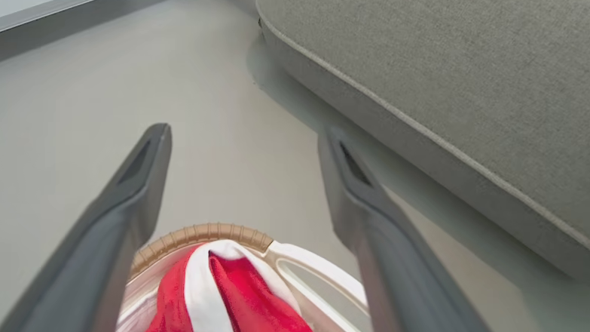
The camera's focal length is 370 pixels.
What's the camera depth reading for the point at (504,327)? Reply in plain English.

Around 43.7 cm.

In this picture, how far from the camera is the point at (397,167)? Reply in plain English.

It's roughly 52.2 cm from the lens.

Which has the lower depth value, the point at (392,275) or the point at (547,301)? Reply in plain English.

It looks like the point at (392,275) is nearer.

For this image, determine the depth of the point at (401,265). Reply in plain English.

7.5 cm from the camera.

In the actual world, the point at (392,275) is how far from the point at (547,301)? Reply in plain English.

About 48.9 cm apart.

